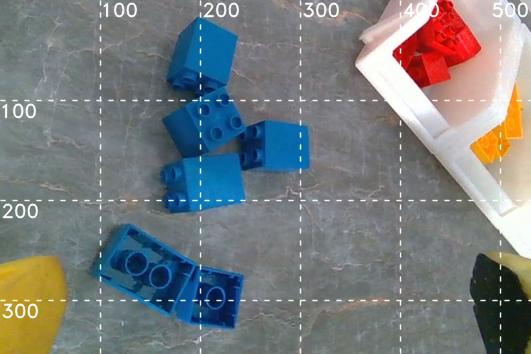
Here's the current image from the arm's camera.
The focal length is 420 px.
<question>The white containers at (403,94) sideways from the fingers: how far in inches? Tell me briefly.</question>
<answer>Estimate: 4.8 in right.</answer>
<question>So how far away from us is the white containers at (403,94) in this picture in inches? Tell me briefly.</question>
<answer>Close to 14.5 in.</answer>
